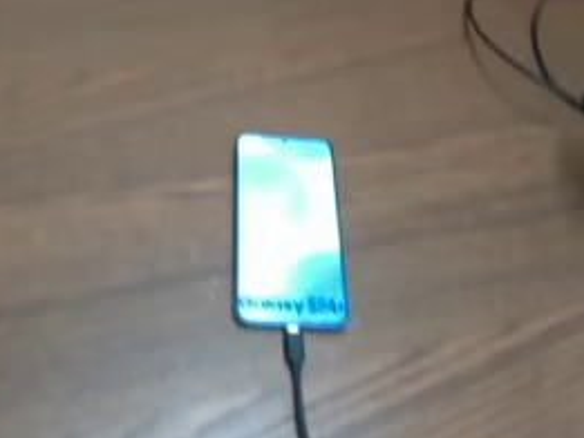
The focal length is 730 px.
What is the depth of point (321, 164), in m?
0.554
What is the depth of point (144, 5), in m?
0.640
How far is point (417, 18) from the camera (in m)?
0.691
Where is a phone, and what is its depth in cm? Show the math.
Position in the image: (289, 282)
Endpoints: (236, 231), (338, 231)
Size in pixels = 338 - 236 = 102 px
Actual size: about 7.3 cm
Depth = focal length * actual size / size in pixels = 730 * 7.3 / 102 = 52.2 cm
